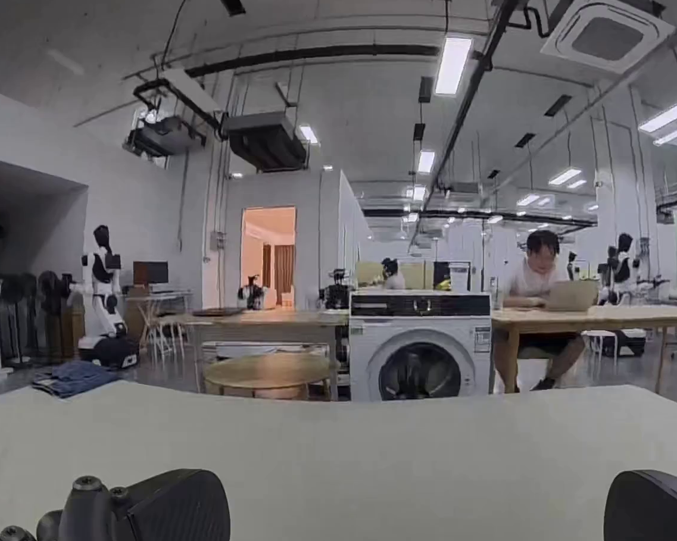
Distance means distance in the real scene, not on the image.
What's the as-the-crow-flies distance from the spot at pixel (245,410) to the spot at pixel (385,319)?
2.2 ft

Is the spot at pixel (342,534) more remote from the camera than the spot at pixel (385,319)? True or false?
false

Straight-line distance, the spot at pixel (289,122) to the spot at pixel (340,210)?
6.5 ft

